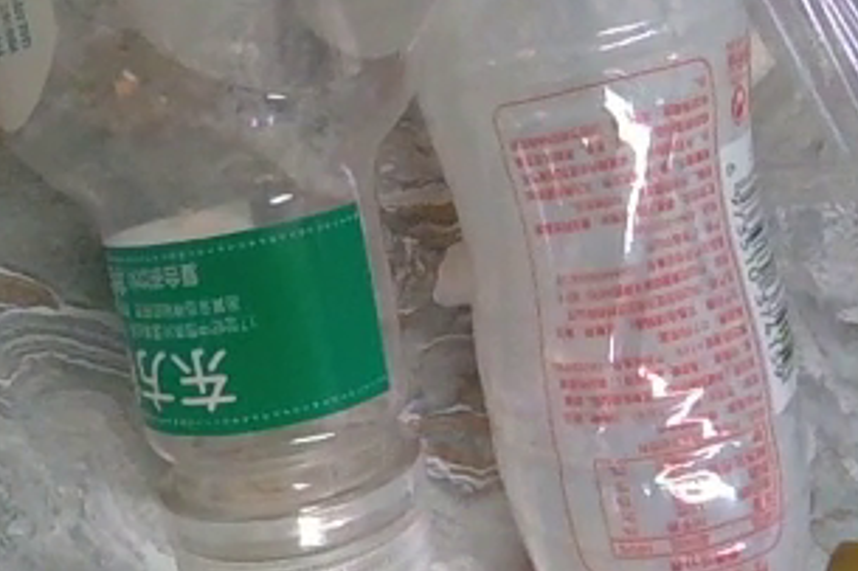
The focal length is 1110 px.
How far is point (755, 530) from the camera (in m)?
0.180
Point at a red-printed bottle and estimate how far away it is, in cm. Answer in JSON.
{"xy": [637, 336], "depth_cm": 17.2}
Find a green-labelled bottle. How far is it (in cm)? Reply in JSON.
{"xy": [257, 378], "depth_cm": 14.8}
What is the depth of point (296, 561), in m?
0.152
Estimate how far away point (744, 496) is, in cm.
17.8
